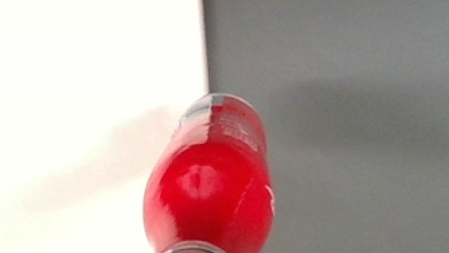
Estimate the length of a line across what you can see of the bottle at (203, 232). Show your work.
Physical size ≈ 4.2 cm
Endpoints: (146, 230), (266, 236)
Size in the image = √((266 - 146)² + (236 - 230)²) = 120 px
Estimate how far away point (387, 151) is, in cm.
41.1
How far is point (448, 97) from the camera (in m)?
0.398
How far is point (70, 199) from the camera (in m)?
0.434
